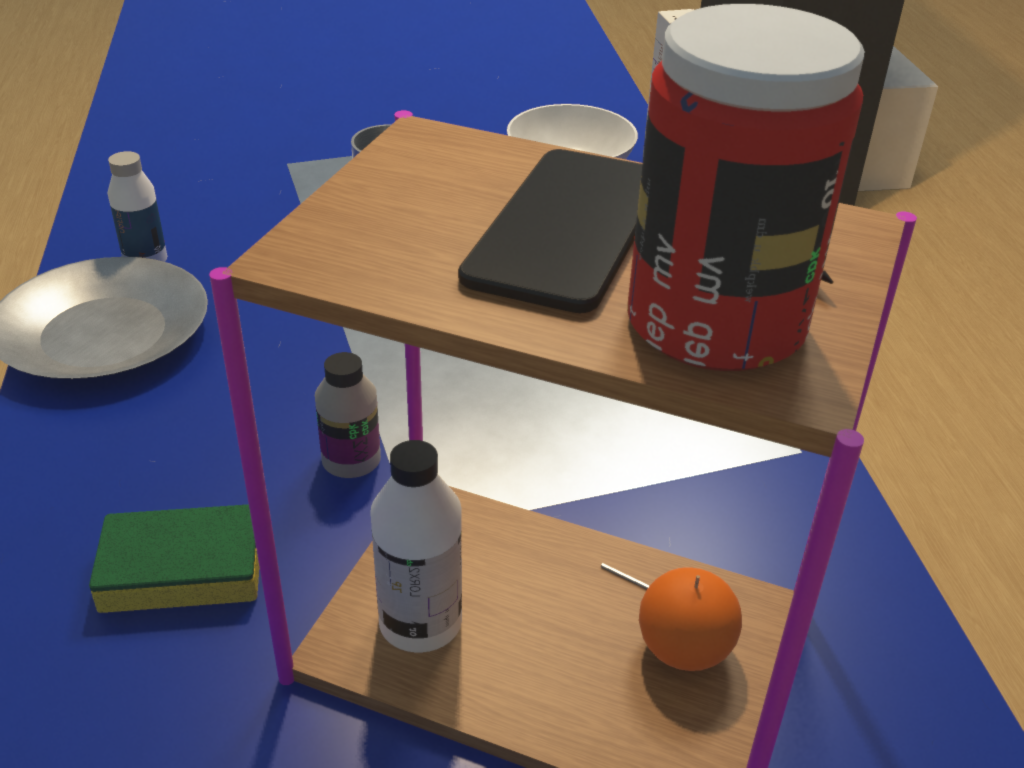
distance camera to the sponge located at (175, 559): 80.9 cm.
distance camera to the spot at (547, 557): 84.1 cm.
distance camera to the phone located at (559, 233): 58.3 cm.
distance camera to the bottle located at (347, 418): 88.4 cm.
distance camera to the spot at (367, 569): 82.7 cm.
